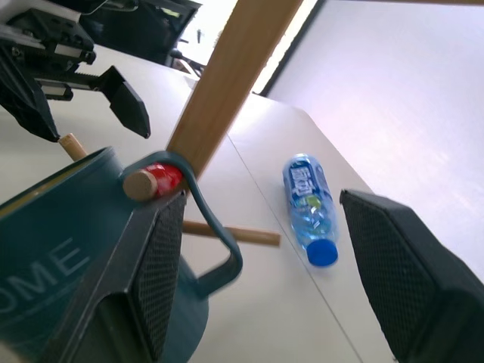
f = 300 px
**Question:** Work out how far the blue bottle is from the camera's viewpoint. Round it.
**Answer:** roughly 42 centimetres

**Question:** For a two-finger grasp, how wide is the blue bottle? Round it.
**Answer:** roughly 6 centimetres

